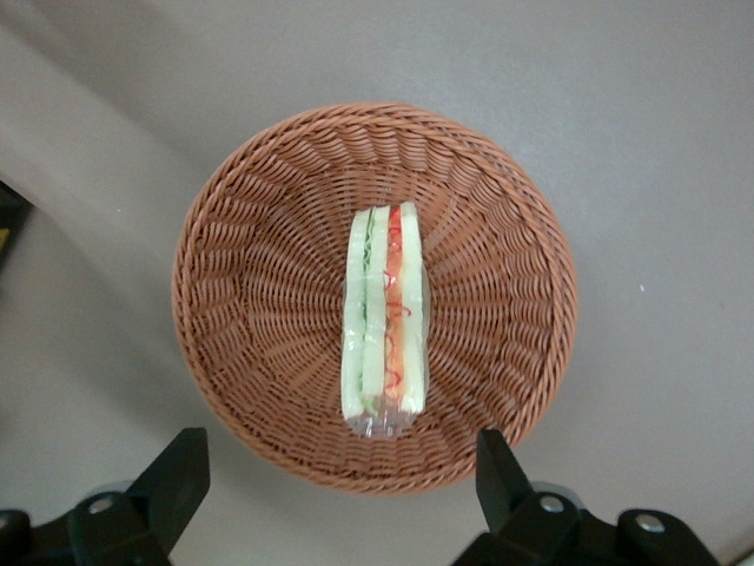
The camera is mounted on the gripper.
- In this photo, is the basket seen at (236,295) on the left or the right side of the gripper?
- Left
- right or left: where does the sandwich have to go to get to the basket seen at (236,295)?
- Left
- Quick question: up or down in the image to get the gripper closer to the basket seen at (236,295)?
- Up
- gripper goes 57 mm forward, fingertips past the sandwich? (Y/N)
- N
